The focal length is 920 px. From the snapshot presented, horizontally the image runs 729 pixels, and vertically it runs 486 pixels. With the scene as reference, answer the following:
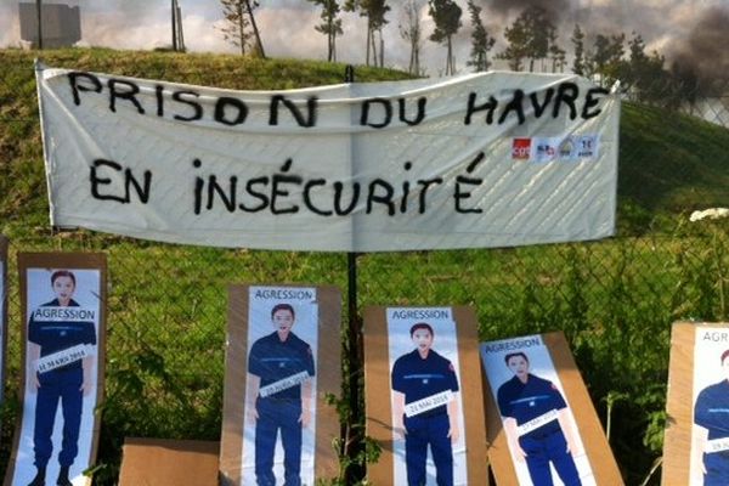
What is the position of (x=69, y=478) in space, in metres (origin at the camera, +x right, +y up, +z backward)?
(-1.25, -1.00, -3.93)

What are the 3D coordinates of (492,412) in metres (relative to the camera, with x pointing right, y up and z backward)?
(0.57, -0.75, -4.07)

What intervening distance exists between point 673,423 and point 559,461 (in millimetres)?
516

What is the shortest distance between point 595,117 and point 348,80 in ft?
3.88

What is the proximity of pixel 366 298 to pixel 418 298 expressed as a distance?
25.7 inches

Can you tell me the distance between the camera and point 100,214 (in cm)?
429

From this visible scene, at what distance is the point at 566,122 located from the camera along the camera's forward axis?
434cm

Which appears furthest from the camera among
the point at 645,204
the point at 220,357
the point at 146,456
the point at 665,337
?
the point at 645,204

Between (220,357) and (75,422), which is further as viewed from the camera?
(220,357)

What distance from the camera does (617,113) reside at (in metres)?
4.38

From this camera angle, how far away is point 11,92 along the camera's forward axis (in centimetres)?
1468

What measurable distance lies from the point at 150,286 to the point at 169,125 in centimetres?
418

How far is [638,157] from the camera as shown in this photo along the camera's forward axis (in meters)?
16.8

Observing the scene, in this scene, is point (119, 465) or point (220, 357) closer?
point (119, 465)

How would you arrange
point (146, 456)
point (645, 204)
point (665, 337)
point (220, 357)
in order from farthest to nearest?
point (645, 204) > point (220, 357) > point (665, 337) > point (146, 456)

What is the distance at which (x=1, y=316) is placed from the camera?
163 inches

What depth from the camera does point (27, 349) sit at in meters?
4.14

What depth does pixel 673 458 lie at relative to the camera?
3902 mm

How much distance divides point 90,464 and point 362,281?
4535mm

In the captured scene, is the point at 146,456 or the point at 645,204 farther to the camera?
the point at 645,204

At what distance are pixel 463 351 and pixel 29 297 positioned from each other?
1.97m

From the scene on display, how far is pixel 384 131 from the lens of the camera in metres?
4.23

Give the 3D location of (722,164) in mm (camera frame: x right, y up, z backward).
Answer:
(6794, 1488, -17531)
